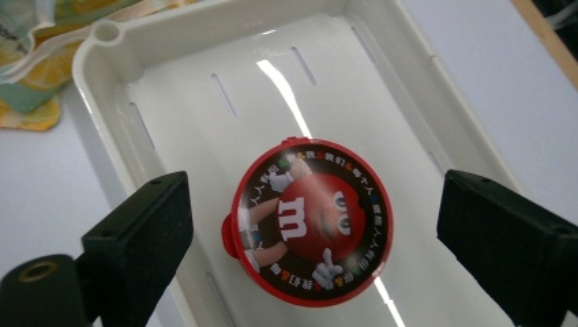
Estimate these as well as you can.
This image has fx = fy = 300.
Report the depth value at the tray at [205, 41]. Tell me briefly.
Approximately 7.9 inches.
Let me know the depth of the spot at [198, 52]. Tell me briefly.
Estimated at 8.0 inches.
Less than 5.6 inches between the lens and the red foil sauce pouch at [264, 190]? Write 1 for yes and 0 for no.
I can't find the red foil sauce pouch in this picture.
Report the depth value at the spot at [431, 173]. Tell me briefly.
About 8.5 inches.
